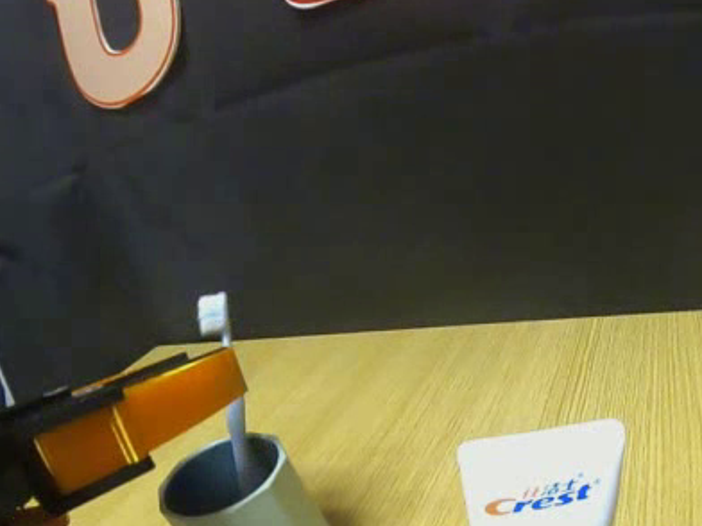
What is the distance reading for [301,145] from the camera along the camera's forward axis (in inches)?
20.73

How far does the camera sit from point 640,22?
33.8 cm

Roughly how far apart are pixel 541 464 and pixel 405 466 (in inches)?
9.20

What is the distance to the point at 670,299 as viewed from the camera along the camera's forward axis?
42.6 cm

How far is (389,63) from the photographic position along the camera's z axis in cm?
45.0

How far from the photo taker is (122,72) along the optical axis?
594 mm

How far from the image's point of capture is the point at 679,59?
0.336m

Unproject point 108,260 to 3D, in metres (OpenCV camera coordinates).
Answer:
(-0.341, -0.017, 0.747)

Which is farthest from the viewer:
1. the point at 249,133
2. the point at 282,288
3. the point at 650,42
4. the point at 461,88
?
the point at 282,288

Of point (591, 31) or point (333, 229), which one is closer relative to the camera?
point (591, 31)

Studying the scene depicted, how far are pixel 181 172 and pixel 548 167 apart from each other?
0.390 metres

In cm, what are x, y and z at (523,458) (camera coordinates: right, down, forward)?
(4.5, 5.9, 13.9)

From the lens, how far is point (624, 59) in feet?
1.174

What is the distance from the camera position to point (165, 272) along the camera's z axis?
700 mm

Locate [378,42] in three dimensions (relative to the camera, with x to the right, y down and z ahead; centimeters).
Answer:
(1.0, -20.7, 44.5)

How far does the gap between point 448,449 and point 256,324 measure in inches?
14.38

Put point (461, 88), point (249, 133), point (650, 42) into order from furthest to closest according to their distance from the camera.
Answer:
point (249, 133) > point (461, 88) > point (650, 42)

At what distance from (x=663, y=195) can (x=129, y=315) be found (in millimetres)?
700

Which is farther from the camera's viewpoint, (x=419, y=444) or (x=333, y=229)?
(x=333, y=229)

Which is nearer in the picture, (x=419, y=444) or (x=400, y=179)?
(x=419, y=444)

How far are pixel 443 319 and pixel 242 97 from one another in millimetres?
316

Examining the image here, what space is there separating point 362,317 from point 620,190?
29.7 cm

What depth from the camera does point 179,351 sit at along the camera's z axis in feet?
2.372
